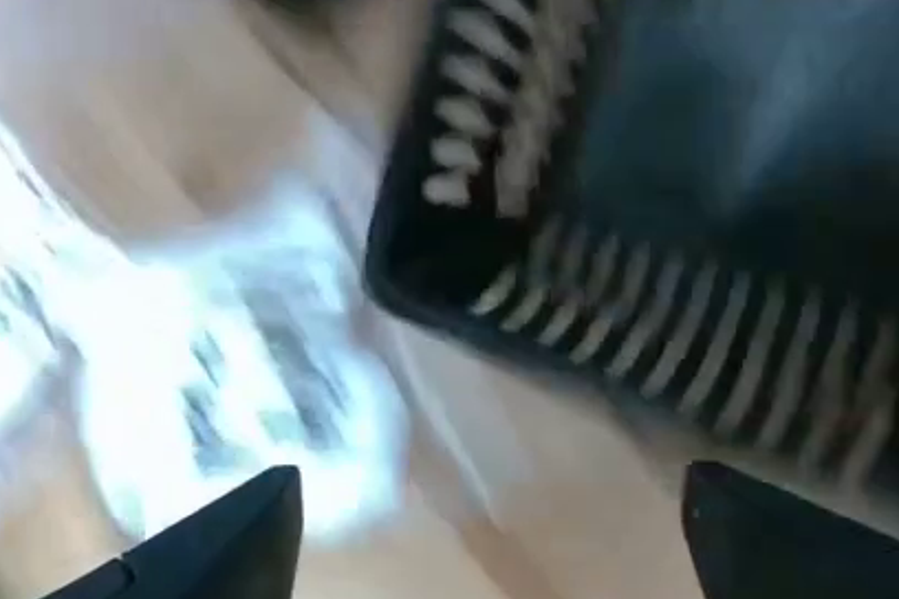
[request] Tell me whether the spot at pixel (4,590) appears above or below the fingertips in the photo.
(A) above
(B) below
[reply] (B) below
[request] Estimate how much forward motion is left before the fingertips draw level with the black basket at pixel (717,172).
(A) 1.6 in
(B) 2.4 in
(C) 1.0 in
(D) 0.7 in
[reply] (B) 2.4 in
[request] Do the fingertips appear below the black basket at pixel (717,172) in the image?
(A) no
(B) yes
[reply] (B) yes
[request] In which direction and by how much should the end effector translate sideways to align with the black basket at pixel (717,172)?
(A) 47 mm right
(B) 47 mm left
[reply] (A) 47 mm right
